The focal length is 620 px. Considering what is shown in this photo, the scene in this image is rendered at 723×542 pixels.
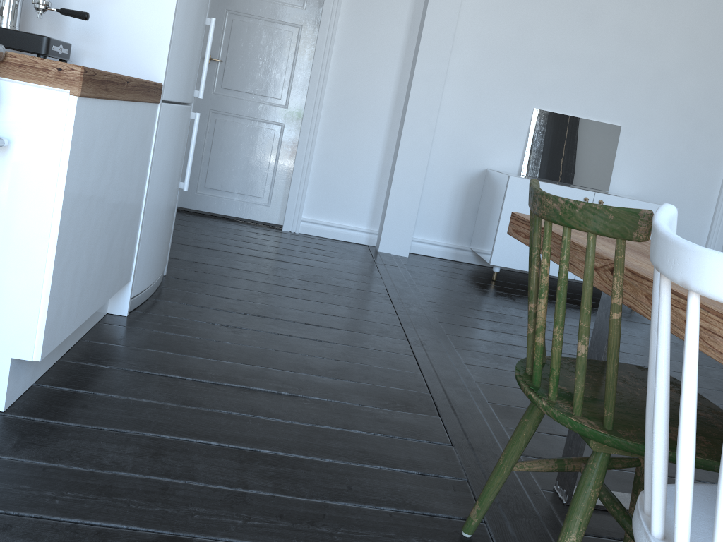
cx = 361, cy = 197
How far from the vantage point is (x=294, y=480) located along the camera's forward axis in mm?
1508

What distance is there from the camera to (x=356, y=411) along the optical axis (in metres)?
1.93

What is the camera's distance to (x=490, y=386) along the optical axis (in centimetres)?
235

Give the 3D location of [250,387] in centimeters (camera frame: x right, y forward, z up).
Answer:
(-35, 194, -60)

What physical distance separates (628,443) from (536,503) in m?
0.69

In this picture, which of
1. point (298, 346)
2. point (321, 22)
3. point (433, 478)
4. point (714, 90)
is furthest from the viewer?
point (714, 90)

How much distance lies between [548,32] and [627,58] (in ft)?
2.08

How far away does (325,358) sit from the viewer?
2307mm

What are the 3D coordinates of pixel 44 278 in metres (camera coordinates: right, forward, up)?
(-0.77, 1.52, -0.20)

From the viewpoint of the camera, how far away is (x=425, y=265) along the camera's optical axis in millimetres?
4334

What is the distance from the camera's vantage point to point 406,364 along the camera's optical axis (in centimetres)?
240

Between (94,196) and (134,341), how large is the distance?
64 cm

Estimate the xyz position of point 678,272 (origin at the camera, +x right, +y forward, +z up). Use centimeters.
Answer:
(35, 69, -8)

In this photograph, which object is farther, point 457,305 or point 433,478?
point 457,305

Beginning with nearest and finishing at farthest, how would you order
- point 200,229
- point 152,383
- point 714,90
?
1. point 152,383
2. point 200,229
3. point 714,90

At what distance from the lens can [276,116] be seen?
4.55m

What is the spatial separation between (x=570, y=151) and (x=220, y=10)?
276 centimetres

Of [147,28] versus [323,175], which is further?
[323,175]

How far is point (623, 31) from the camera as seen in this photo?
4617 millimetres

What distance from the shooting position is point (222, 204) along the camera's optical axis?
15.1 ft

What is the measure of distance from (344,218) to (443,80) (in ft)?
4.06

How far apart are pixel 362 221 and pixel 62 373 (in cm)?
299

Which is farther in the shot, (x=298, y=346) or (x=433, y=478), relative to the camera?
(x=298, y=346)
